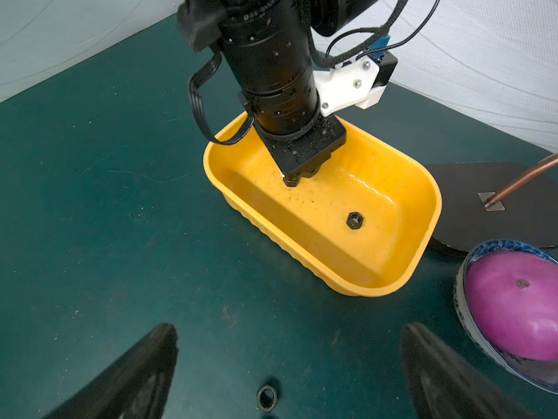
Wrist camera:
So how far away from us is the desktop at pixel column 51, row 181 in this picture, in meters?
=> 0.327 meters
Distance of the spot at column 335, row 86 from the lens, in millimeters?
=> 200 millimeters
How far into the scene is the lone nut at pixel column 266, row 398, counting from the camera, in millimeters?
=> 217 millimeters
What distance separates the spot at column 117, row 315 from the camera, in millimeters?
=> 249 millimeters
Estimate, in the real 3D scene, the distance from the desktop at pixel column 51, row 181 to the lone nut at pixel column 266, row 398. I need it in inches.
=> 14.7 inches
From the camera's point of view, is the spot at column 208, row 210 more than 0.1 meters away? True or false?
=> True
